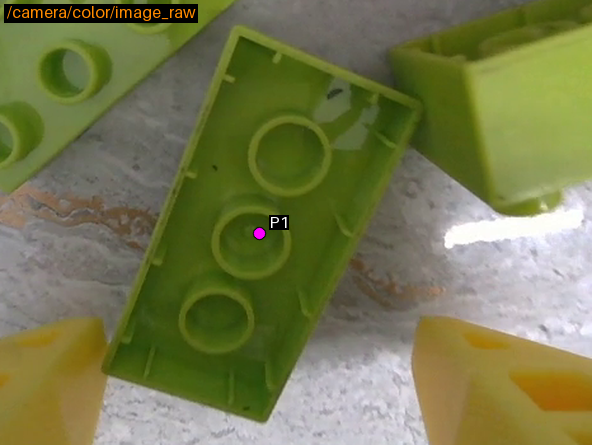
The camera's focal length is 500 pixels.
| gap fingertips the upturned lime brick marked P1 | 2 cm |
